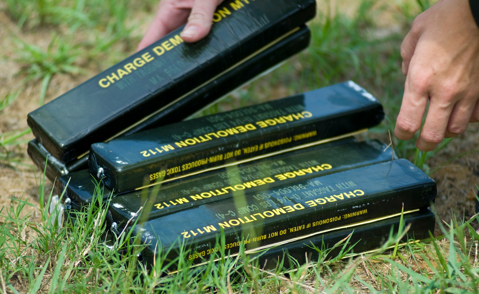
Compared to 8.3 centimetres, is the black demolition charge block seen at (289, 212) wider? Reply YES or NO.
NO
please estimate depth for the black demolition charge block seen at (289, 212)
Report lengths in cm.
The black demolition charge block seen at (289, 212) sits about 56 centimetres away.
